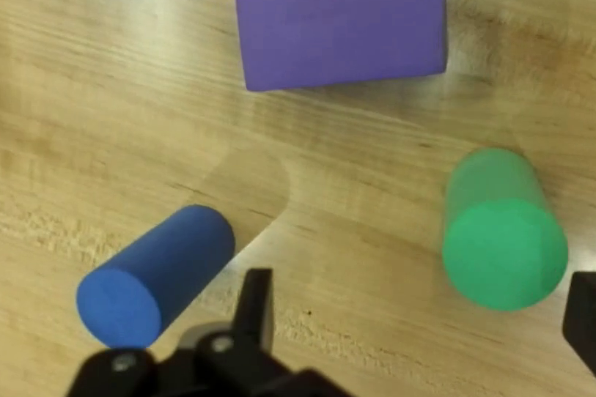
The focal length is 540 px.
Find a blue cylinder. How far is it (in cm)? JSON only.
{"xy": [145, 277], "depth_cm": 21.5}
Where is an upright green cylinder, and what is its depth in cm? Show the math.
Location: (505, 254)
Opposite edges: (442, 259), (547, 206)
Apparent size = sqrt((547 - 442)^2 + (259 - 206)^2) = 118 px
Actual size ≈ 3.6 cm
Depth = focal length * actual size / apparent size = 540 * 3.6 / 118 = 16.5 cm
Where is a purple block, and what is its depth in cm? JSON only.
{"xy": [342, 29], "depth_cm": 19.3}
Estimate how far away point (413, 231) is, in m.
0.26
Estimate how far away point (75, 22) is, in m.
0.26
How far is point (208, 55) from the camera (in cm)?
25.0
